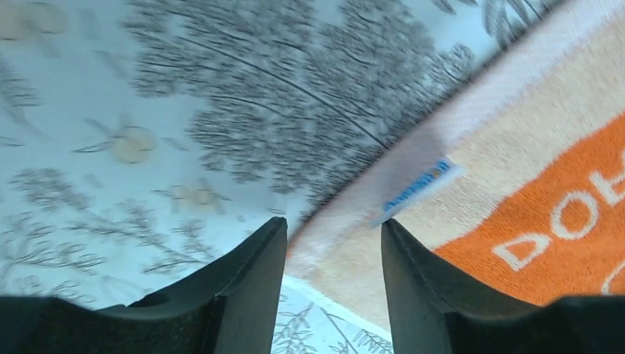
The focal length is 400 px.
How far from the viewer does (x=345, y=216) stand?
6.44 inches

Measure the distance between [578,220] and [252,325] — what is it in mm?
163

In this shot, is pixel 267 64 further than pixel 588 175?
No

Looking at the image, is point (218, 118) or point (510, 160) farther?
point (510, 160)

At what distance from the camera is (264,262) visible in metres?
0.112

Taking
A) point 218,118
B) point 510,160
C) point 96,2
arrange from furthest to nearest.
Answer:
point 510,160 → point 218,118 → point 96,2

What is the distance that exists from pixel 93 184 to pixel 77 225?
19mm

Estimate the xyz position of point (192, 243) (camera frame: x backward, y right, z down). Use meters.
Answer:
(-0.162, -0.048, 0.027)

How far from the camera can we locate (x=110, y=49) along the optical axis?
0.122m

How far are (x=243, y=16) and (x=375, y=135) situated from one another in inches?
2.39

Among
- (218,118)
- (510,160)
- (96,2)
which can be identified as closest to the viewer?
(96,2)

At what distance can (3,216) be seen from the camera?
0.480ft

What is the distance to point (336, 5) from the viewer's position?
121mm

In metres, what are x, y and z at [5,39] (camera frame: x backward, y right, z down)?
(-0.118, -0.087, -0.039)

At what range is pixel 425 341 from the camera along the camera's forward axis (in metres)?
0.076

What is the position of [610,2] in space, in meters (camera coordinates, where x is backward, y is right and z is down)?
(-0.129, 0.104, -0.061)

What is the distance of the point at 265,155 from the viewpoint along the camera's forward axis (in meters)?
0.145

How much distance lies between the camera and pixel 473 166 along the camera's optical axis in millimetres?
158

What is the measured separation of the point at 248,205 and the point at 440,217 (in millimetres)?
82

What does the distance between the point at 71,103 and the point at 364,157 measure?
99mm

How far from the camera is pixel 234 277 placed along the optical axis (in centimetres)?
9.1

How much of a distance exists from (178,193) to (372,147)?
2.93 inches

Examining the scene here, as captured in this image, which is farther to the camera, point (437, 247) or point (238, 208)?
point (437, 247)
